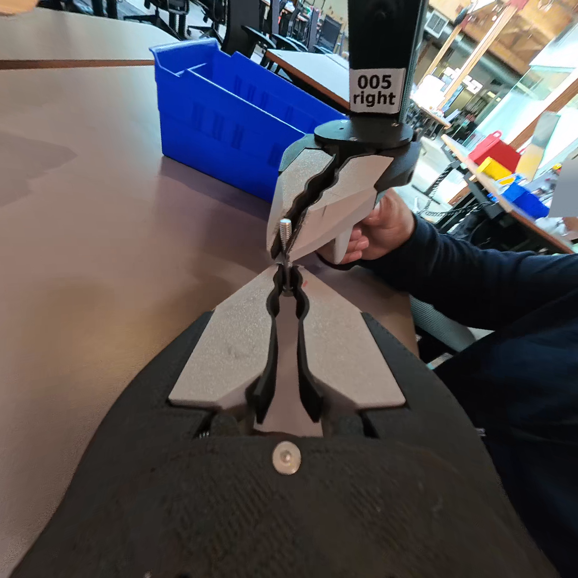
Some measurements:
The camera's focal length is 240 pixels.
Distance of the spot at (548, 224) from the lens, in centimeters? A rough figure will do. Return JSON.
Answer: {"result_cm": 179}
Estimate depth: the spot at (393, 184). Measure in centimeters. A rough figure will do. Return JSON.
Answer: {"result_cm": 14}
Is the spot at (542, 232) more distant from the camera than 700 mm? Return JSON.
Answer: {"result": true}
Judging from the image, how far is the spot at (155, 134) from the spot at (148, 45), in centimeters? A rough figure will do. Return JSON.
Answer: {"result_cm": 40}
